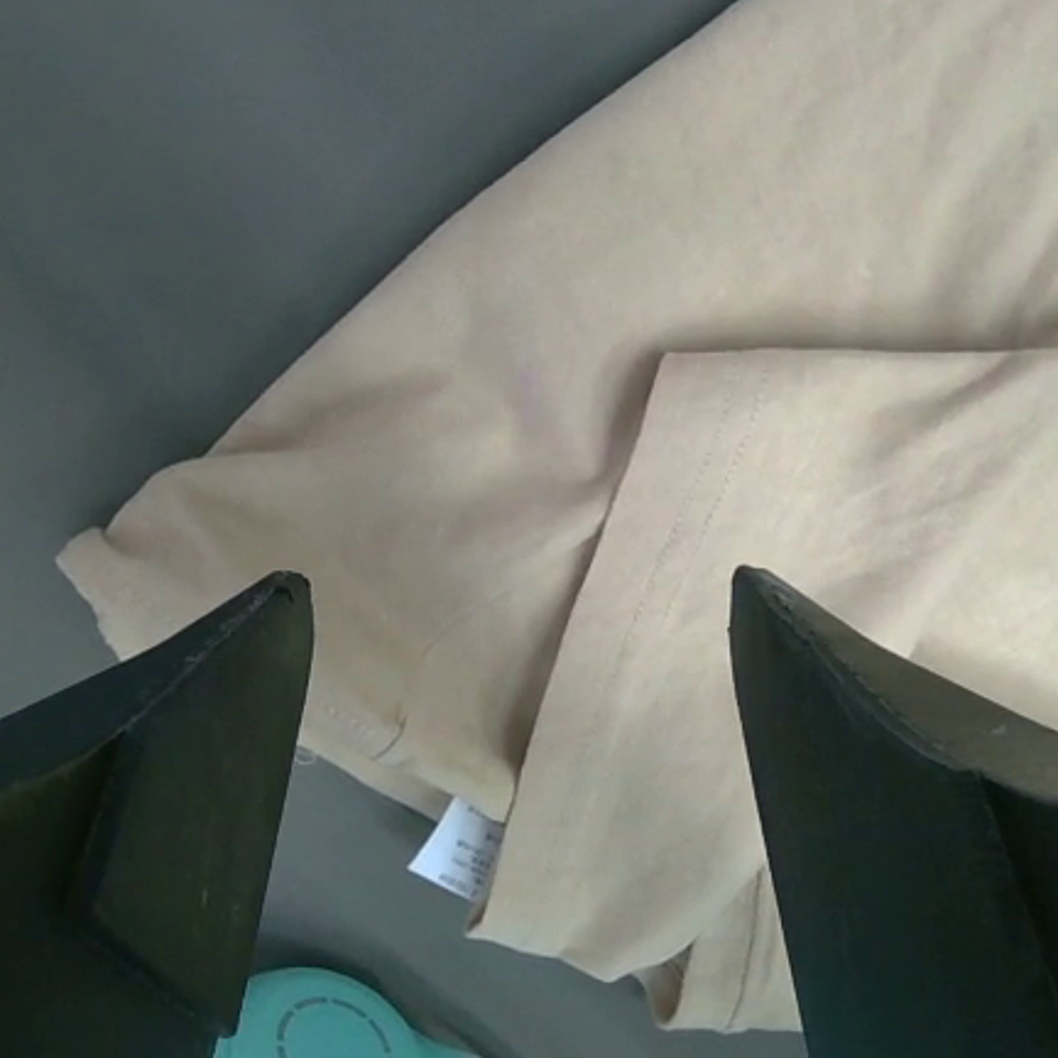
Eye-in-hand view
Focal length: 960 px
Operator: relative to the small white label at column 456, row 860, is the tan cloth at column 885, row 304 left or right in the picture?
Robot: right
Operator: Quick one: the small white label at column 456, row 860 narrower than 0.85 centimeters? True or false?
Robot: false
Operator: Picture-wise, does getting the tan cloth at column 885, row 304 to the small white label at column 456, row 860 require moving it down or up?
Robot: down
